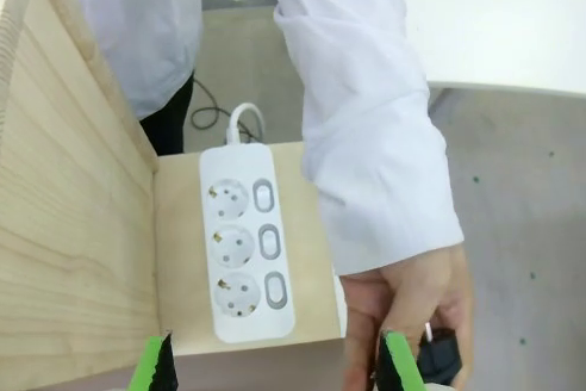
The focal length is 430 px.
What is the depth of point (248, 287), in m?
0.357
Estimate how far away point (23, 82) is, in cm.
15.2
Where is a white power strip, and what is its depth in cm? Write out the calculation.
Pixel: (247, 260)
Opposite edges: (233, 144), (256, 339)
Span in the image = √((256 - 233)² + (339 - 144)²) = 196 px
True span ≈ 17.4 cm
Distance from the camera = focal length × true span / span in the image = 430 × 17.4 / 196 = 38.2 cm
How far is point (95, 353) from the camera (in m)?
0.219
